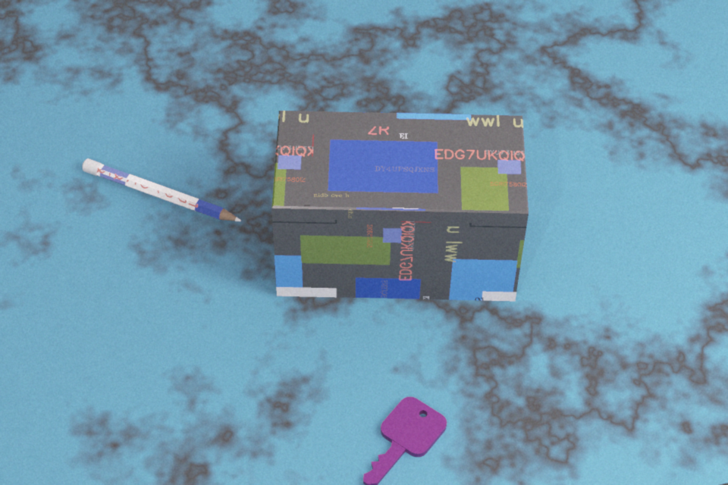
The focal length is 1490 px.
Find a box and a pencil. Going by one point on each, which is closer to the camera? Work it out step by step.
Box: pixel (399, 205), depth ~ 69.4 cm
Pencil: pixel (157, 190), depth ~ 78.2 cm
Depths: 69.4 < 78.2
Answer: box
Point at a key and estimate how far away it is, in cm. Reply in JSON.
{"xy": [406, 435], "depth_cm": 69.6}
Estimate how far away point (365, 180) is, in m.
0.70
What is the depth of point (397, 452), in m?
0.69
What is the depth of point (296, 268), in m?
0.73
